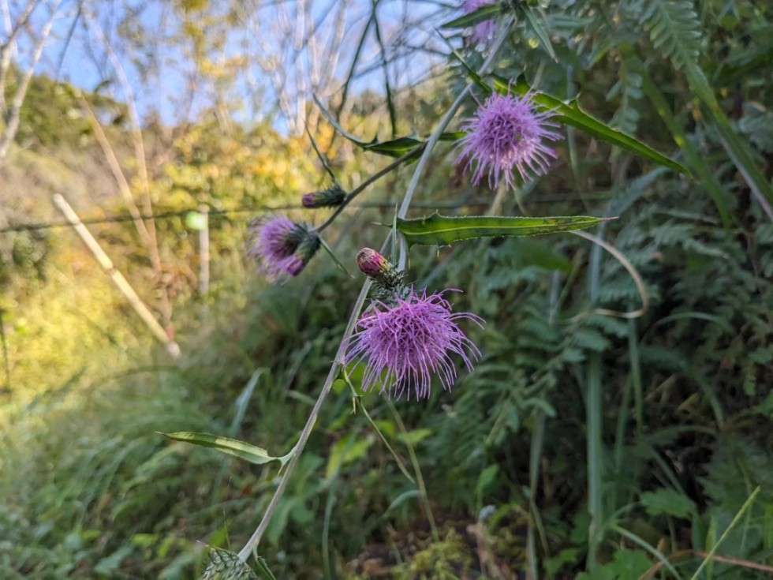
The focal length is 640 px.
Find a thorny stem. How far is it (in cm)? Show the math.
Location: (364, 293)
Edges: (242, 561), (510, 20)
Apparent span = √((510 - 242)² + (561 - 20)²) = 604 px
Actual span ≈ 15.7 cm
Distance = focal length × actual span / apparent span = 640 × 15.7 / 604 = 16.6 cm
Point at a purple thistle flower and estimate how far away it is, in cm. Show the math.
Location: (411, 343)
Edges: (345, 357), (482, 323)
Apparent span = √((482 - 345)² + (357 - 323)²) = 141 px
Actual span ≈ 3.9 cm
Distance = focal length × actual span / apparent span = 640 × 3.9 / 141 = 17.7 cm
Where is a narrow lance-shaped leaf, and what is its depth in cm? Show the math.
Location: (485, 227)
Edges: (400, 232), (613, 218)
Apparent span = √((613 - 400)² + (232 - 218)²) = 213 px
Actual span ≈ 5.5 cm
Distance = focal length × actual span / apparent span = 640 × 5.5 / 213 = 16.5 cm
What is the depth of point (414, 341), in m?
0.176
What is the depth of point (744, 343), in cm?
26.0
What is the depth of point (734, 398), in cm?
26.4
